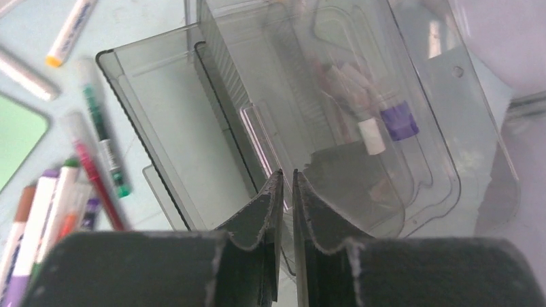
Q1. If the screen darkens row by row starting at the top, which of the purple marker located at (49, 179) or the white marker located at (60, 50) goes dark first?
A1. the white marker

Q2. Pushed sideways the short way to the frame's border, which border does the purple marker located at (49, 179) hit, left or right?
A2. left

